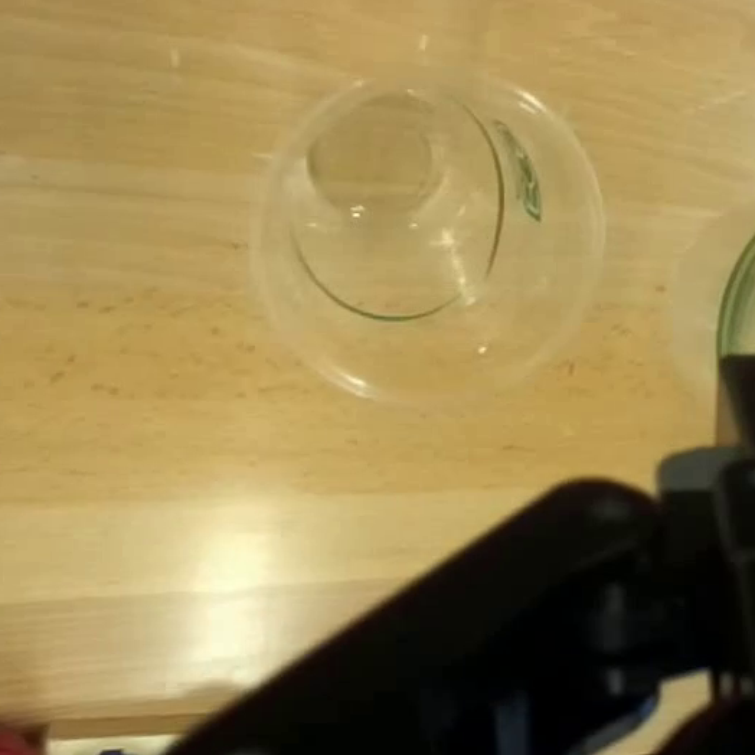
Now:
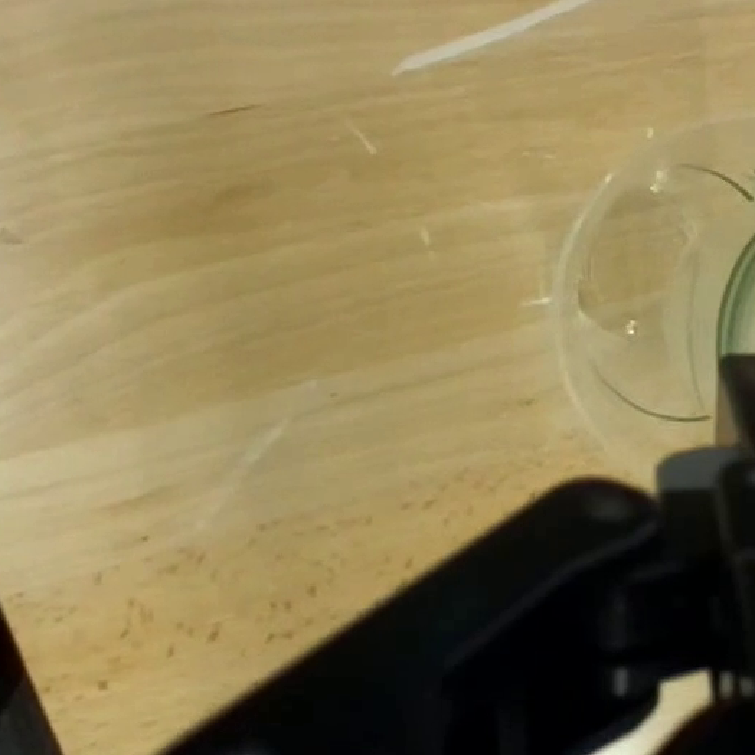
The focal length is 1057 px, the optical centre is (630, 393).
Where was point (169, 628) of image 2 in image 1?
out of view
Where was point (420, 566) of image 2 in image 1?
[79, 364]
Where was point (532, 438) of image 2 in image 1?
[227, 280]
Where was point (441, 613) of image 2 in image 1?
on the gripper
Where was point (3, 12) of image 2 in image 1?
out of view
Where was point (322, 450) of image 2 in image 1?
[7, 225]
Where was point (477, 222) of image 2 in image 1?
[231, 63]
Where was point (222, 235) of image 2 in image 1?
out of view
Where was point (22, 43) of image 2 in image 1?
out of view
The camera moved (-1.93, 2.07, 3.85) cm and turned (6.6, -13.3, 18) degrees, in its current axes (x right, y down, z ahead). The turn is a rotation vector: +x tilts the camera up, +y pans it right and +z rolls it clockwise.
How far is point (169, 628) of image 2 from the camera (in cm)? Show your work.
In image 1: out of view, so can't triangulate
Depth ≈ 34.7 cm
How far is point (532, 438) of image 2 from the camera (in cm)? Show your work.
In image 1: (227, 280)
Lens distortion: small
Without the rotation = (227, 280) rotated by (-6.6, 13.3, -18) degrees = (490, 489)
Shift in y = 489 - 438 = 51 px
Pixels from centre = 489 - 393 = 96 px
Depth = (focal length · move down - pixels from centre · move ahead) / shift = (1057 · 2.07 - 96 · 3.85) / 51 = (2187.99 - 369.6) / 51 = 1818.39 / 51 = 35.7 cm
